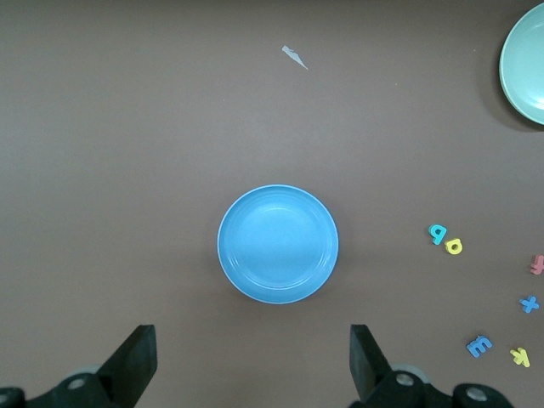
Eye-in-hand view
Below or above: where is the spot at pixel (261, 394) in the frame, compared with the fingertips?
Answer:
Below.
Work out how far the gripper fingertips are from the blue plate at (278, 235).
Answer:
393 millimetres.
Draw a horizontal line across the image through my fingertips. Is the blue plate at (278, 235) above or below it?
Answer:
Above.
